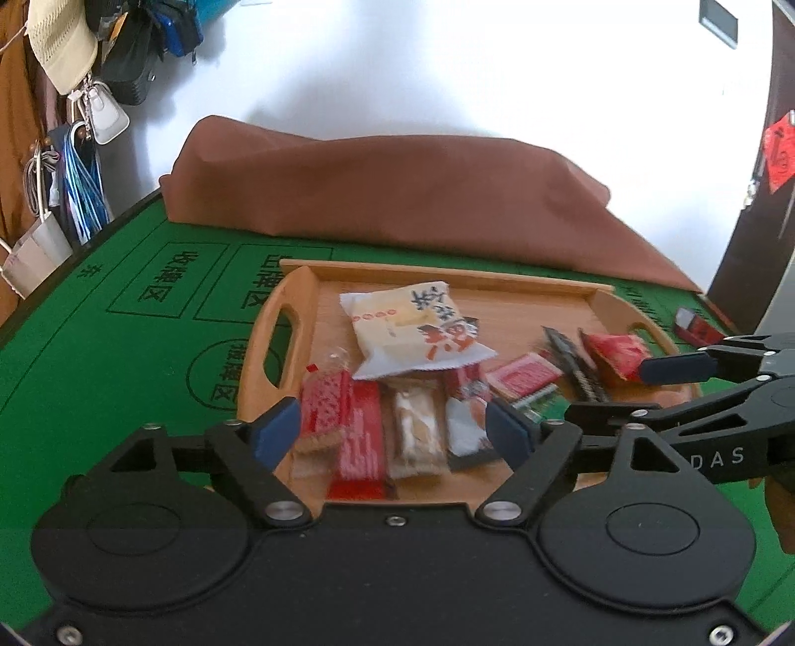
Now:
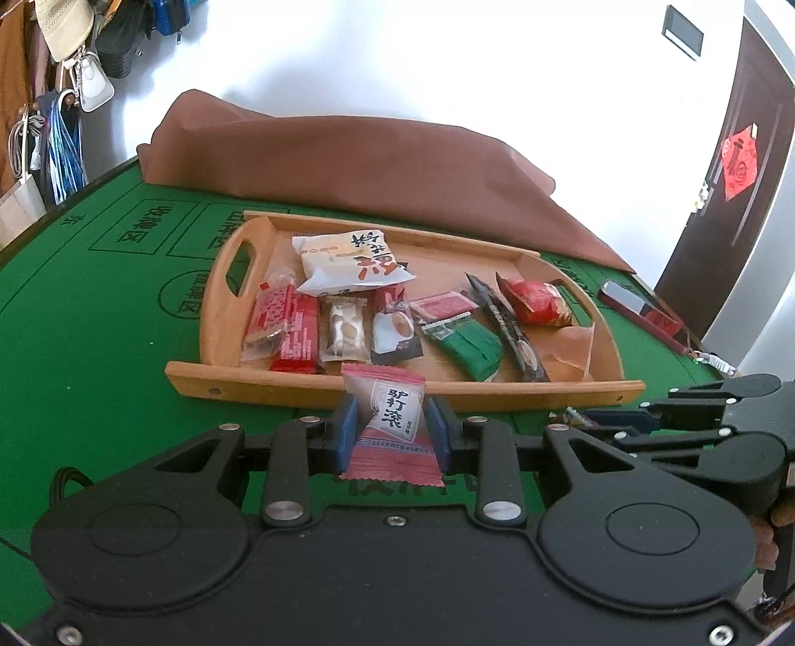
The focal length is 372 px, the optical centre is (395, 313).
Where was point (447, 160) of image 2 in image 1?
[502, 180]
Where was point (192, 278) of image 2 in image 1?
[224, 351]
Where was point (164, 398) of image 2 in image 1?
hidden
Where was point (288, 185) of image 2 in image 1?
[328, 220]
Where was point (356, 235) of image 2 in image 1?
[416, 291]
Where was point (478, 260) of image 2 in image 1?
[548, 301]
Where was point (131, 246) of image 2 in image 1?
[153, 306]
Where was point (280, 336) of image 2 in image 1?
[338, 448]
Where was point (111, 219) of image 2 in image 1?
[130, 271]
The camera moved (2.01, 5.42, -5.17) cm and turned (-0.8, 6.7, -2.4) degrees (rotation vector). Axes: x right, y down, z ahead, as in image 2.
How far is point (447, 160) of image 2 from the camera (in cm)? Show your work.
Match in image 1: (502, 180)
Lens distortion: too large to triangulate
Estimated depth ≈ 56.8 cm
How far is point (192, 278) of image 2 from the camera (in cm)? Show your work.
Match in image 1: (224, 351)
Lens distortion: too large to triangulate
Estimated depth ≈ 31.4 cm
